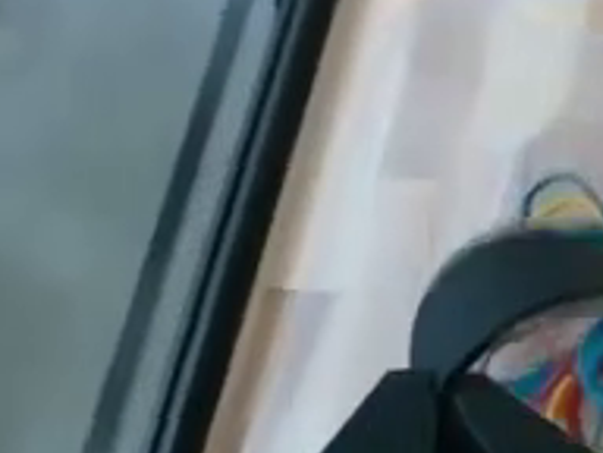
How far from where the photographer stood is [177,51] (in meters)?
2.187

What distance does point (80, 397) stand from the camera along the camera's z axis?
1949mm

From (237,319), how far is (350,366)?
0.226 feet

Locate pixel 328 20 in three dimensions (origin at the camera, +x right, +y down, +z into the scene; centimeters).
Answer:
(1.4, -10.1, 50.3)

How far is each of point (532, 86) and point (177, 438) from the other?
21.1cm

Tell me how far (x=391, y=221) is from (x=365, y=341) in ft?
0.172

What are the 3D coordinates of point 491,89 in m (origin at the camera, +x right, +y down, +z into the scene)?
(0.079, -0.057, 0.422)

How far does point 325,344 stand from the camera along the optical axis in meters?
0.427

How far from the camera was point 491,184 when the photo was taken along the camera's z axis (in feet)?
1.323

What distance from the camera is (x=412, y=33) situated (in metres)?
0.466

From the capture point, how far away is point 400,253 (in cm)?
41.9

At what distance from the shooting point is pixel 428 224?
415 millimetres

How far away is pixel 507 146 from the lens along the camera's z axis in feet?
1.330

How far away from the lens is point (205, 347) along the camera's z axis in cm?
45.1

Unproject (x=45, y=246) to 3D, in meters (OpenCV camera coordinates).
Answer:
(-0.547, 0.045, 2.213)
